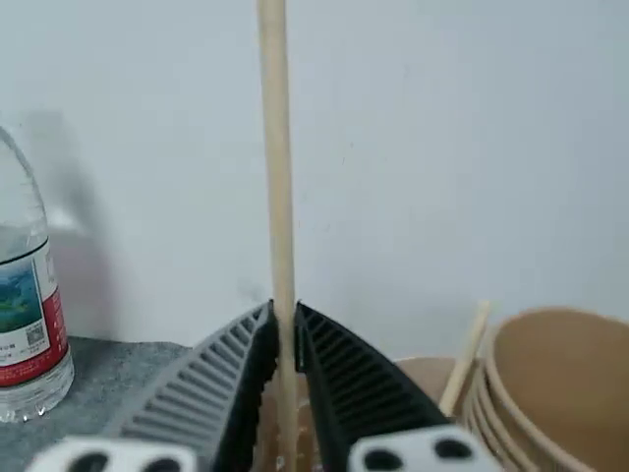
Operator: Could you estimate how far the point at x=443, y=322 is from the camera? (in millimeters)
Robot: 368 millimeters
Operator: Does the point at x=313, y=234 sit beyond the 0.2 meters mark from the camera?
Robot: yep
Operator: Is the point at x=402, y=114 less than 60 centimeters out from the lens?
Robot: yep
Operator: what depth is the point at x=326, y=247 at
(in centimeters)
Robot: 33.7 centimeters
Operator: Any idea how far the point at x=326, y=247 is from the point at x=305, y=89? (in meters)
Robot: 0.116 meters
